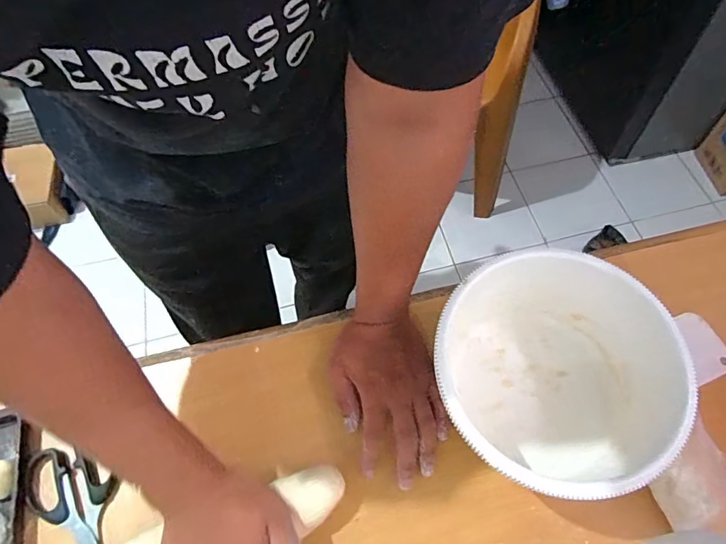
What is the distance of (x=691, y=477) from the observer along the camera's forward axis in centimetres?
38.2

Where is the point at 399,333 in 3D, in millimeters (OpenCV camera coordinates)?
(40, 65, 480)

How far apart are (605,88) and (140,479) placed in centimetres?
180.8

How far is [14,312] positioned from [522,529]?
453mm

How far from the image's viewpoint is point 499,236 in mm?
1445

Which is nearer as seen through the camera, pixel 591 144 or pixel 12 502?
pixel 12 502

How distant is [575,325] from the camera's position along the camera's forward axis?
48.0 cm

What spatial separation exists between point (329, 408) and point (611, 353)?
0.300 m

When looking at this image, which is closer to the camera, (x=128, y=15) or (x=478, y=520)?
(x=128, y=15)

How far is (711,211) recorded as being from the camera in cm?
146.1

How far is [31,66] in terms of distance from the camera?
0.863 feet

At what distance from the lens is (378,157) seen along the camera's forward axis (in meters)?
0.342

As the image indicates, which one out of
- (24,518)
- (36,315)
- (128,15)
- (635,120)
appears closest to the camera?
(128,15)

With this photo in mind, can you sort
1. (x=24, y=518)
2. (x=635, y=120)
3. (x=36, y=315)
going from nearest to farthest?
(x=36, y=315), (x=24, y=518), (x=635, y=120)

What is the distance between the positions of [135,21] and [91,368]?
253 mm

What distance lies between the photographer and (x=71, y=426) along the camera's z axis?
0.362 m

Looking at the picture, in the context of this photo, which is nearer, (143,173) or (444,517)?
(444,517)

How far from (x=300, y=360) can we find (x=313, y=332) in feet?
0.110

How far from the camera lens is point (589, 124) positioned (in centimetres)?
165.5

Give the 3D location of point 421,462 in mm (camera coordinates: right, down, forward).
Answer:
(58, 184, 441)

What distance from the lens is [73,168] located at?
558 millimetres

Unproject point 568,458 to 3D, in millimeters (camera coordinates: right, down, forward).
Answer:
(197, 178, 423)

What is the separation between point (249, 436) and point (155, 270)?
0.299 metres
